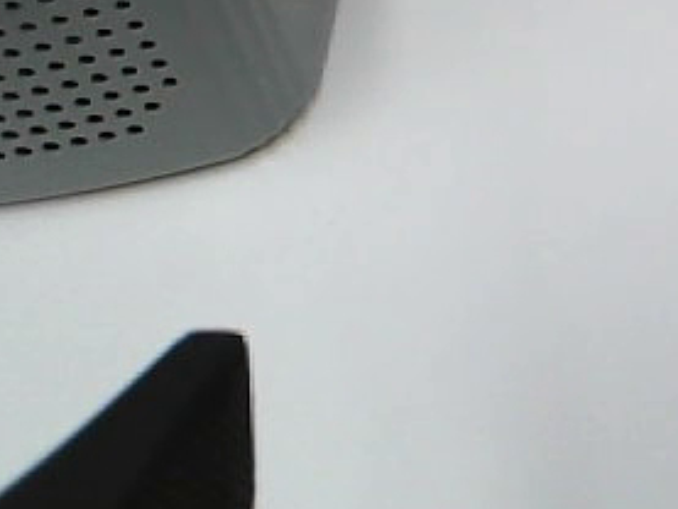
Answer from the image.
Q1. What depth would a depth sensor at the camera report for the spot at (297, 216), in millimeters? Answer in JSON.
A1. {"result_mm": 460}

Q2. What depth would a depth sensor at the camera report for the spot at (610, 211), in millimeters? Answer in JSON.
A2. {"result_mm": 424}

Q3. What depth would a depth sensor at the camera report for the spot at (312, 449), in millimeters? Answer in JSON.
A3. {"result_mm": 409}

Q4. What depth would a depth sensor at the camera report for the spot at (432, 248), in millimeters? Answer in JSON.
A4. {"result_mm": 437}

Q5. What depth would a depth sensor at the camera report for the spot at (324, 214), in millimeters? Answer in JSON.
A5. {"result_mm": 457}

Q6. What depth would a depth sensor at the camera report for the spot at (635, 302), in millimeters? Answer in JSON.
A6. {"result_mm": 403}

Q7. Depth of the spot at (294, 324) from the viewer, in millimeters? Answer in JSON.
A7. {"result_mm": 435}

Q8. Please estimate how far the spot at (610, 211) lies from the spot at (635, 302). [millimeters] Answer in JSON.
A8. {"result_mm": 38}

